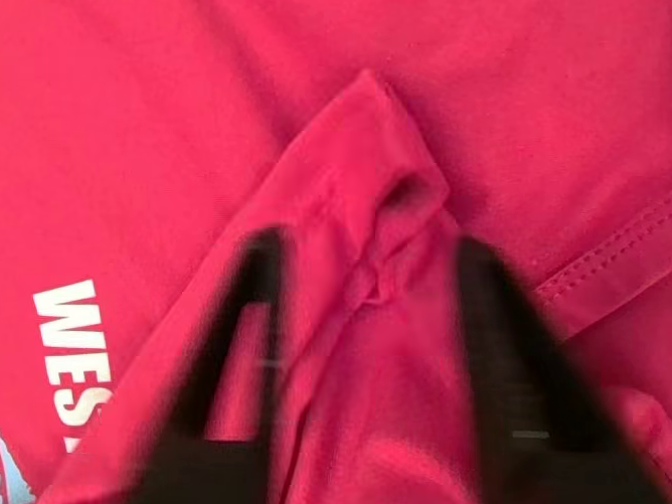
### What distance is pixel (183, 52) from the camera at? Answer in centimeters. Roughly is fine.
17 centimeters

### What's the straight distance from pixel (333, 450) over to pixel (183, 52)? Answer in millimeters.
110 millimeters

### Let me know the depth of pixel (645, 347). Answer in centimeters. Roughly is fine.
15 centimeters

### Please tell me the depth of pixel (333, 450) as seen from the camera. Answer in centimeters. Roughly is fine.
17 centimeters

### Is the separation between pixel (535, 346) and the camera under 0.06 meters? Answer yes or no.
No

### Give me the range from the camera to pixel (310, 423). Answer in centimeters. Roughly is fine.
17 centimeters

